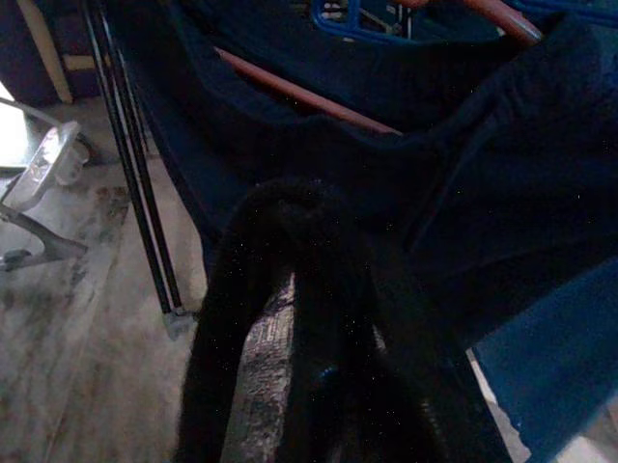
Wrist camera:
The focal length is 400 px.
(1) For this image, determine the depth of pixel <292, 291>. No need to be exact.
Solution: about 6 centimetres
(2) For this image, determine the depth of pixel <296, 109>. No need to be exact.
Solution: about 18 centimetres
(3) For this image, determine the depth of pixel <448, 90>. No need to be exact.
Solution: about 15 centimetres
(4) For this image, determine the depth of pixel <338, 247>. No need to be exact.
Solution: about 6 centimetres
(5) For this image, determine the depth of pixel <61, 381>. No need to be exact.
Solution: about 73 centimetres
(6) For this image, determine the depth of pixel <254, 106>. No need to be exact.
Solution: about 17 centimetres
